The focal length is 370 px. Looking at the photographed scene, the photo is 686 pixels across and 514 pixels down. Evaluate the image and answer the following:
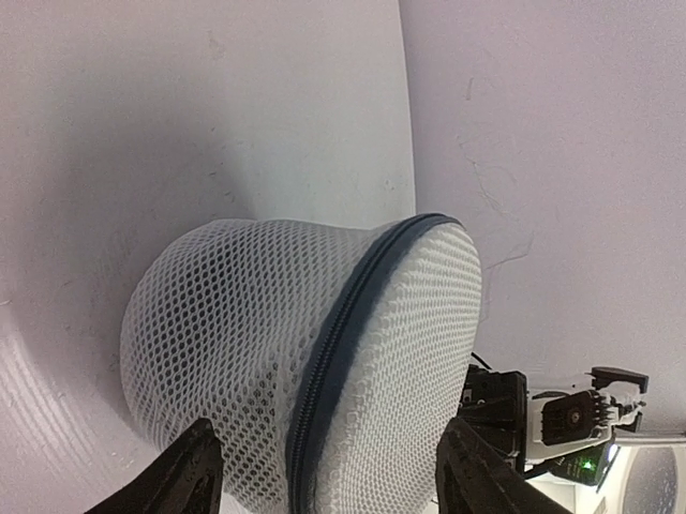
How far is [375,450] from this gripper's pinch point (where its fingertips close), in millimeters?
30

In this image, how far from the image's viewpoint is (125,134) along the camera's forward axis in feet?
0.517

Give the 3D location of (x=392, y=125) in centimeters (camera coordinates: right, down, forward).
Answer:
(8.9, -19.2, 53.2)

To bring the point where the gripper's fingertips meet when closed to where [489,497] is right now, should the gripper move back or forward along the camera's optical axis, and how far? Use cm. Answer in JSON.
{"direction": "back", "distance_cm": 3.3}

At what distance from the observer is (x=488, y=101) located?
1.950 feet

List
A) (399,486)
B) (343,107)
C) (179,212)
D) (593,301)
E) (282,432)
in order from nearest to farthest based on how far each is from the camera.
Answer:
(282,432), (399,486), (179,212), (343,107), (593,301)

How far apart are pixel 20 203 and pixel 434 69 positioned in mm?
681

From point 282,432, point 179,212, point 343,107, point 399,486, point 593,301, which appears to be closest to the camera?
point 282,432

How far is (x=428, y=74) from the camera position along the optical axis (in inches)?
24.67

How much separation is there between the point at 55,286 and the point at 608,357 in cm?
87.3

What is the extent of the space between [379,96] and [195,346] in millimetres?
446

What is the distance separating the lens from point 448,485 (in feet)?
0.273

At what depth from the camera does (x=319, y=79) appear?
32.8 cm

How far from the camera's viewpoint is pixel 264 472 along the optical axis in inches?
4.03

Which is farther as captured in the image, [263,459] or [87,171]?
[87,171]

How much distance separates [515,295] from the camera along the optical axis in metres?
0.670

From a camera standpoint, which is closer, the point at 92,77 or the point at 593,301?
the point at 92,77

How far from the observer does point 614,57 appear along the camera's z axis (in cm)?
46.1

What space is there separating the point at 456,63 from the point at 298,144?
1.541ft

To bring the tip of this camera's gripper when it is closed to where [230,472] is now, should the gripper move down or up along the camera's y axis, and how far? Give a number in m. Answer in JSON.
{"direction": "down", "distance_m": 0.024}

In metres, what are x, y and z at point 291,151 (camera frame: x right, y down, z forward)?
(-0.036, -0.083, 0.295)

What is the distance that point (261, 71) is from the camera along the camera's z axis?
24.9 cm

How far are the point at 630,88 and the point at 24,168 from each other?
2.611ft

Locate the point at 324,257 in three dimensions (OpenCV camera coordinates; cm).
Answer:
(-0.4, 0.2, 13.1)

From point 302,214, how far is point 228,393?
218 mm

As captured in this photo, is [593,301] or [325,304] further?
[593,301]

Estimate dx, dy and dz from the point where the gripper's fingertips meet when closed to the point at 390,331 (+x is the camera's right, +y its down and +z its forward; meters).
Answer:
(0.019, -0.027, 0.020)
